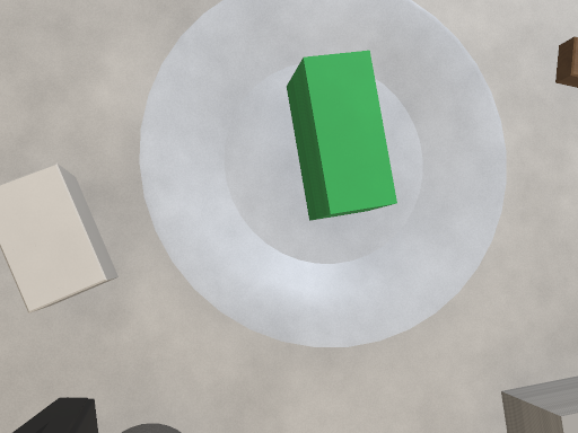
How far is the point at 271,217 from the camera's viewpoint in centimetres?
31.1

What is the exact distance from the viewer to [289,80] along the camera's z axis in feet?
1.045

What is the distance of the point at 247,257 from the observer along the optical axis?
0.989 ft

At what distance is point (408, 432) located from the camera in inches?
12.59

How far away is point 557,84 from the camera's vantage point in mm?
355

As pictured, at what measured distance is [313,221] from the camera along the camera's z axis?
0.315m

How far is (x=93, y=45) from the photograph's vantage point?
0.996 feet

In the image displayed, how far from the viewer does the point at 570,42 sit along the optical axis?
0.345m

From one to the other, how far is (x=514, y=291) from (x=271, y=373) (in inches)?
6.18

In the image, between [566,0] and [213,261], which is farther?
[566,0]

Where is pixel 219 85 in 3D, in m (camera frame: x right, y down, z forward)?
(-0.038, -0.073, 0.305)

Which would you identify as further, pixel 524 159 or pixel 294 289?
pixel 524 159

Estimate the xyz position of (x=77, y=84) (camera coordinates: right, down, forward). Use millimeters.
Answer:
(-115, -72, 301)

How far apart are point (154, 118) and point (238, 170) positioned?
5.4 cm

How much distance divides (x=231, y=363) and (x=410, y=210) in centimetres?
13.5

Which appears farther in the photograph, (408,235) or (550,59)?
(550,59)

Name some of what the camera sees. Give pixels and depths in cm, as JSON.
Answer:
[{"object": "plate", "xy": [254, 178], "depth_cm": 31.1}, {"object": "block", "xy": [340, 135], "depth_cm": 27.2}]

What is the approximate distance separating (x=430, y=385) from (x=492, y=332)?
0.166 feet
